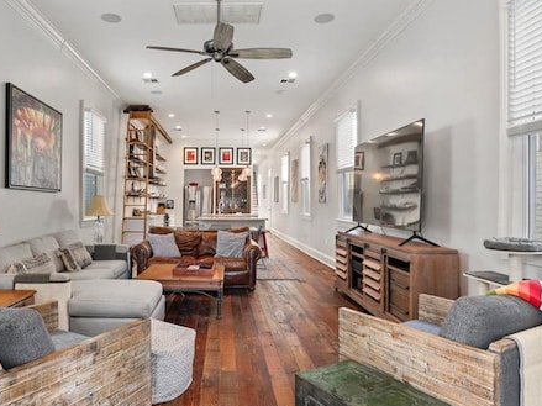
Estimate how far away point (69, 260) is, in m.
4.039
